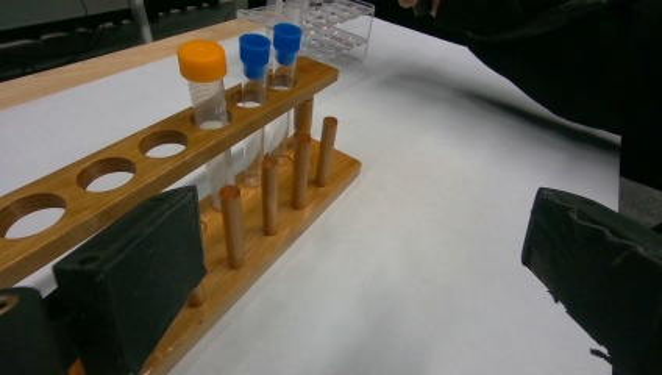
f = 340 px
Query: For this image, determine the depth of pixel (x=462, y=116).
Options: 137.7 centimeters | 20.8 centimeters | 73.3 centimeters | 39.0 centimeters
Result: 39.0 centimeters
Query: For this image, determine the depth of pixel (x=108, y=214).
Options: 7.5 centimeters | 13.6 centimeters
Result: 13.6 centimeters
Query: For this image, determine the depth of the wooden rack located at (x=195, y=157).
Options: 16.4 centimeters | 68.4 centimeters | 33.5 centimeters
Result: 16.4 centimeters
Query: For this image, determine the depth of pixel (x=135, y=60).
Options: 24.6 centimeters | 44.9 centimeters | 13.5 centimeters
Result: 44.9 centimeters
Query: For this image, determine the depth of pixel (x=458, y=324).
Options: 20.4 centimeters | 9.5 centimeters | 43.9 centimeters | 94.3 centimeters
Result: 20.4 centimeters
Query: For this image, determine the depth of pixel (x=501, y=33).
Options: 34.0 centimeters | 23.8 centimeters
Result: 34.0 centimeters
